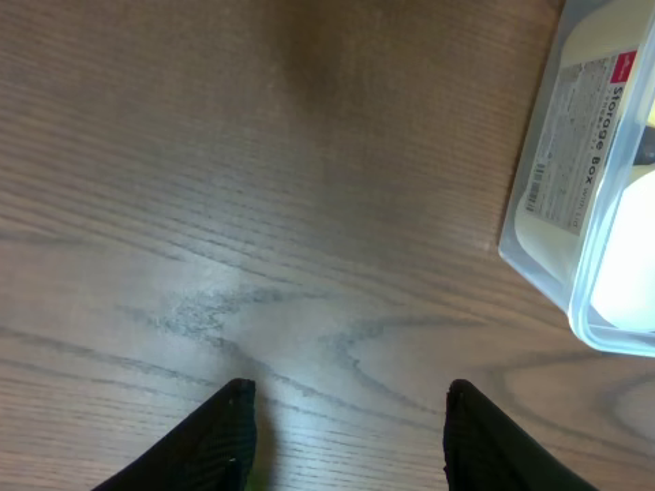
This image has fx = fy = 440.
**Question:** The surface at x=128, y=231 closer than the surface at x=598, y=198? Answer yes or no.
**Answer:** no

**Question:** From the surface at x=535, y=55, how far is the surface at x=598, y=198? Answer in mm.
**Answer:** 117 mm

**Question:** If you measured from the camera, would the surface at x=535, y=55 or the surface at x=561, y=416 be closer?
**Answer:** the surface at x=535, y=55

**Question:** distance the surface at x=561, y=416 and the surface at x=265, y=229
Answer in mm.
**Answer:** 260 mm

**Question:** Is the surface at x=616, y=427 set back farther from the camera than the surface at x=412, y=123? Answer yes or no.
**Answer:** yes

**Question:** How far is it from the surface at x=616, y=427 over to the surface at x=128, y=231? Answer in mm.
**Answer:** 376 mm

